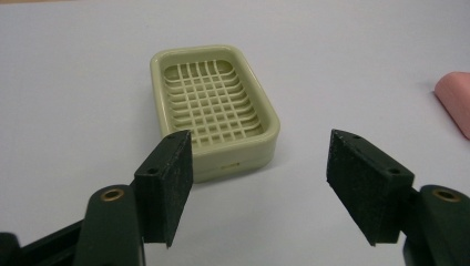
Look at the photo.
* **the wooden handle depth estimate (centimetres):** not in this picture
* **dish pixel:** (214, 109)
